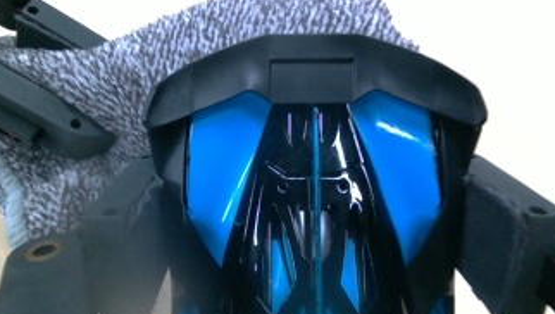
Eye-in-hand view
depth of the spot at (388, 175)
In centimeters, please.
8 cm.
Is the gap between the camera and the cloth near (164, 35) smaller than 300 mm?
Yes.
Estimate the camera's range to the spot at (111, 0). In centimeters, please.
30 cm.
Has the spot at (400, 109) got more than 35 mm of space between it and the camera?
Yes.
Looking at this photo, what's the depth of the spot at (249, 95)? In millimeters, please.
77 mm.
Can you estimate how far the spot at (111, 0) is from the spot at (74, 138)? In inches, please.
10 in.
